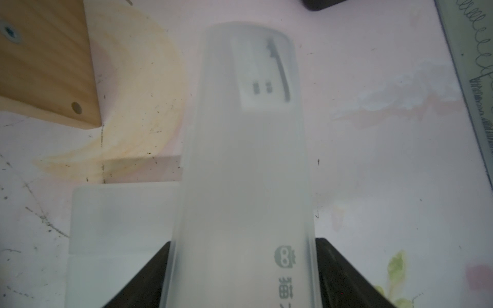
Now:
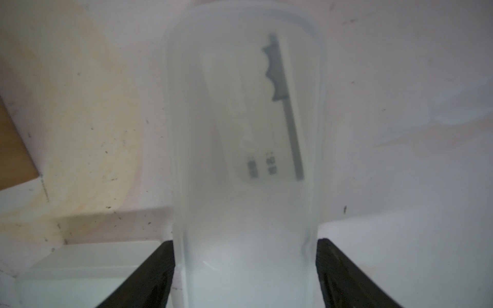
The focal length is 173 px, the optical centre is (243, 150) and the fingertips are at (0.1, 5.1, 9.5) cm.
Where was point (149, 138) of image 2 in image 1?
[189, 105]
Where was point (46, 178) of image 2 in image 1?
[106, 128]
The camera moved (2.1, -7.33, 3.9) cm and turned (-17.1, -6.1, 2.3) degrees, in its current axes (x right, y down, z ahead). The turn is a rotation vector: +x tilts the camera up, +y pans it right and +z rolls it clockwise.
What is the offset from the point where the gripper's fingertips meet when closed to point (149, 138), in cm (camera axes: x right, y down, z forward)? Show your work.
Match in image 1: (189, 105)
Lens distortion: small
With the camera's turn undone = (189, 105) rotated by (17.1, 6.1, -2.3) degrees = (200, 48)
Shift in y = 48 − 138 = -90 px
Pixels from centre = 48 − 150 = -102 px
Depth = (focal length × move down − pixels from centre × move ahead) / shift = (173 × (-7.33) − (-102) × 3.9) / (-90) = (-1268.09 − (-397.8)) / (-90) = -870.29 / (-90) = 9.7 cm
Right of the camera = (x − centre x) × depth / focal length = (149 − 243) × 9.7 / 173 = -5.3 cm
Down from the camera = (y − centre y) × depth / focal length = (138 − 150) × 9.7 / 173 = -0.7 cm
From the fingertips = (right, down, depth) − fingertips = (-5.3, -0.7, 9.7) − (0.1, 5.1, 9.5) = (-5.4, -5.8, 0.2) cm
Would closing now pinch that exact spot? no
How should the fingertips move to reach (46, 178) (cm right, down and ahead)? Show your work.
Match in image 1: (106, 128)
Lens distortion: small
With the camera's turn undone = (106, 128) rotated by (17.1, 6.1, -2.3) degrees = (123, 81)
Shift in y = 81 − 178 = -97 px
Pixels from centre = 81 − 150 = -69 px
Depth = (focal length × move down − pixels from centre × move ahead) / shift = (173 × (-7.33) − (-69) × 3.9) / (-97) = (-1268.09 − (-269.1)) / (-97) = -998.99 / (-97) = 10.3 cm
Right of the camera = (x − centre x) × depth / focal length = (46 − 243) × 10.3 / 173 = -11.7 cm
Down from the camera = (y − centre y) × depth / focal length = (178 − 150) × 10.3 / 173 = 1.7 cm
From the fingertips = (right, down, depth) − fingertips = (-11.7, 1.7, 10.3) − (0.1, 5.1, 9.5) = (-11.8, -3.4, 0.8) cm
Would closing now pinch that exact spot? no
